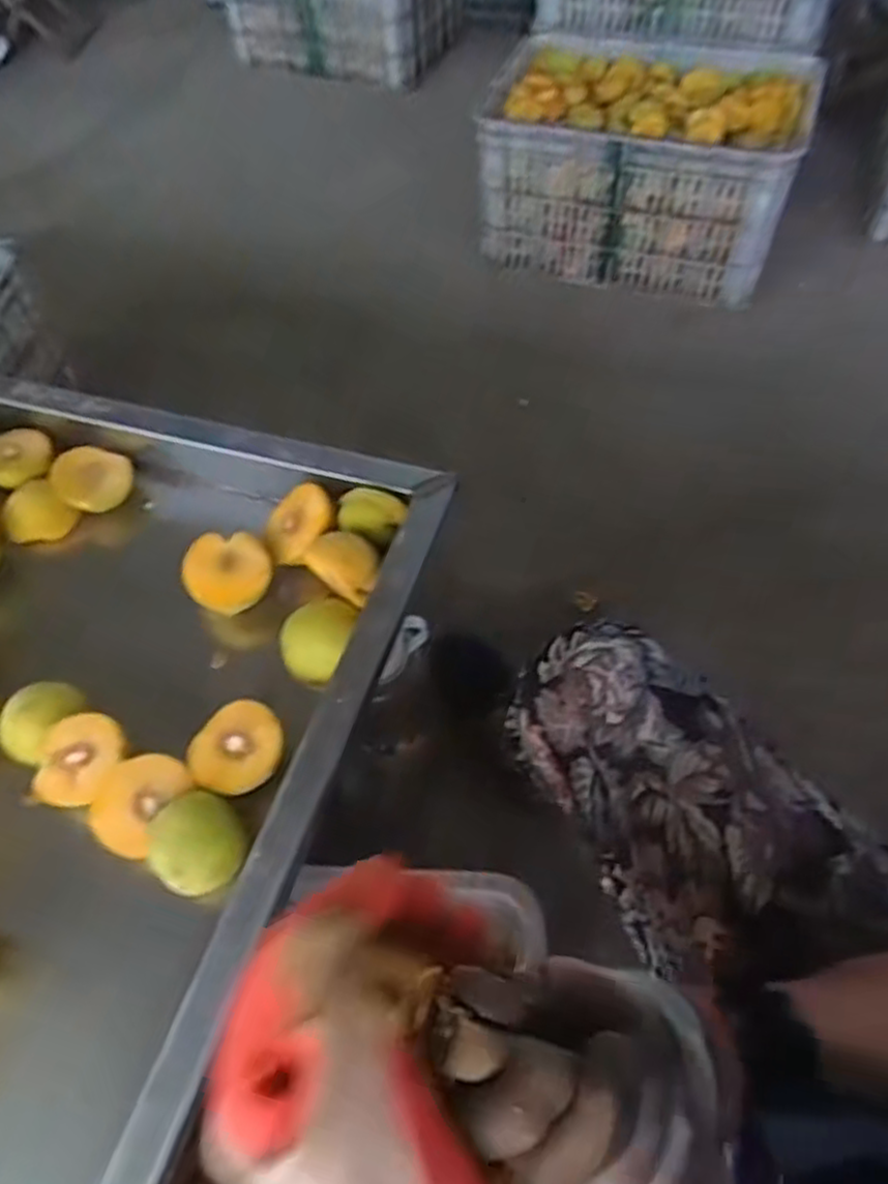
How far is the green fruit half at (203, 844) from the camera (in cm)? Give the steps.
Endpoints: (195, 789), (196, 899)
Real span ≈ 6.7 cm
Span in the image = √((196 - 195)² + (899 - 789)²) = 110 px
Focal length ≈ 750 px
Depth = focal length × real span / span in the image = 750 × 6.7 / 110 = 45.7 cm
